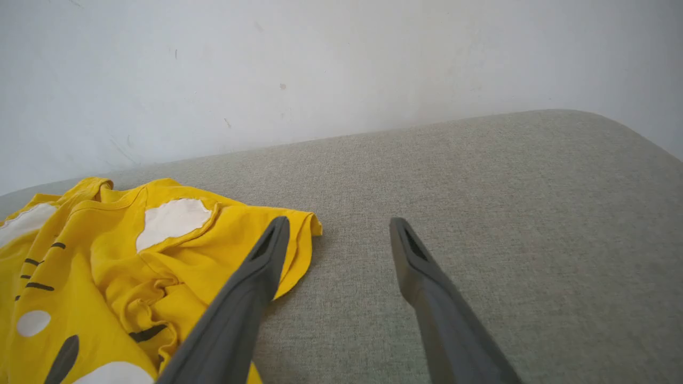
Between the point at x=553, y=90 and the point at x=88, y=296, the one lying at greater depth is the point at x=553, y=90.
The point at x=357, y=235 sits 20.1cm from the camera.
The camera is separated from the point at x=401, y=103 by 42.7cm.
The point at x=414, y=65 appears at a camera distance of 38.6cm.
